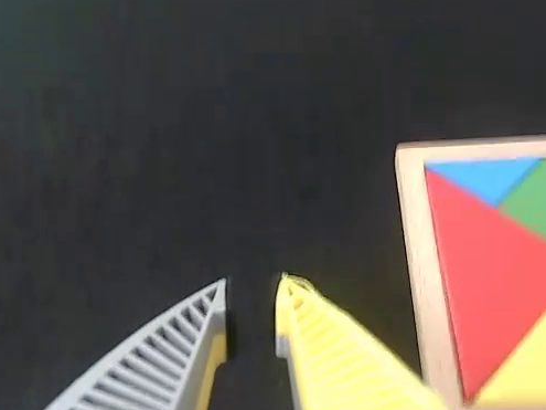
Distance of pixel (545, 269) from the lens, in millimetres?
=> 184 millimetres
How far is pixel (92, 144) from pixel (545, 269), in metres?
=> 0.205 metres
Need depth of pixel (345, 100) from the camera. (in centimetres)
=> 24.6 centimetres
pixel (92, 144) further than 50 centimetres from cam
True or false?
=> false
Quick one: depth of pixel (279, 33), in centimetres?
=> 27.9 centimetres
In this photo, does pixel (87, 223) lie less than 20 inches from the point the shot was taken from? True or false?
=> true
